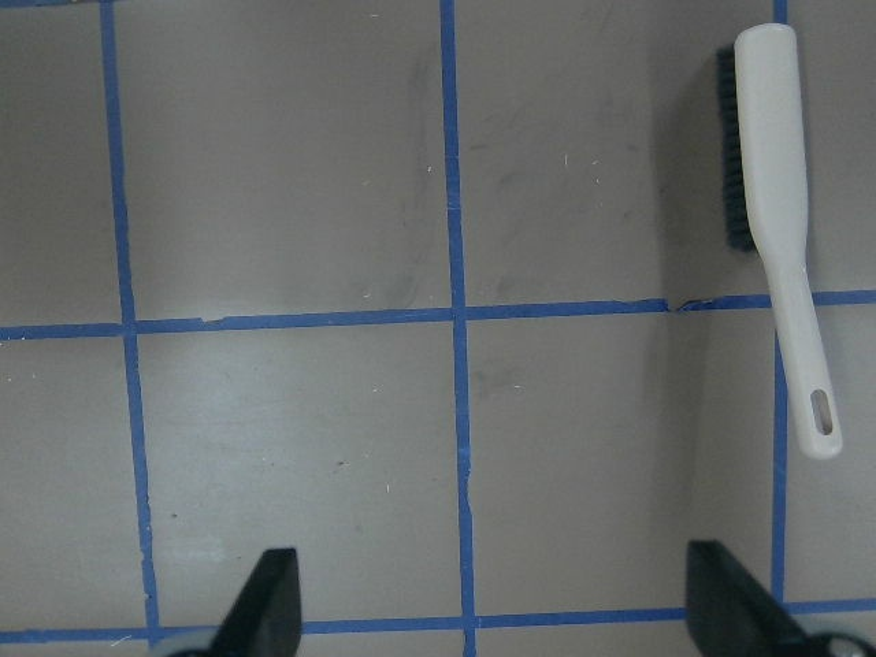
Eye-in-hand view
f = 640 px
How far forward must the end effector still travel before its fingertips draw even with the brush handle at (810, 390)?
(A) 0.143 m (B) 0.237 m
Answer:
B
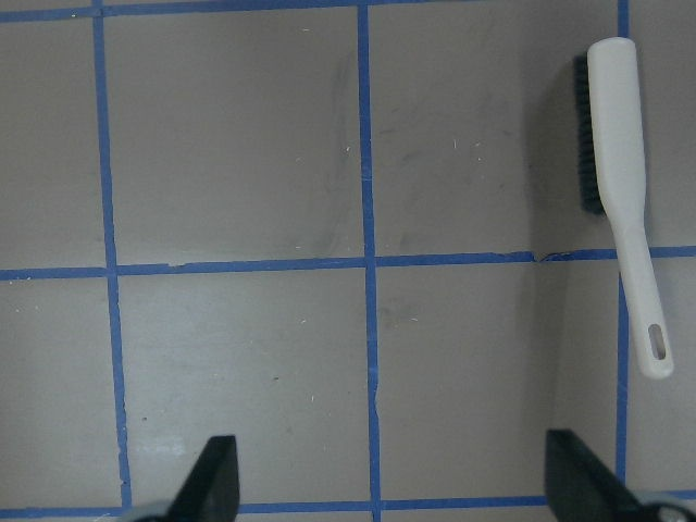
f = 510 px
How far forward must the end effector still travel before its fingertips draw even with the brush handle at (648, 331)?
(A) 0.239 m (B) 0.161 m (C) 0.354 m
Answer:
A
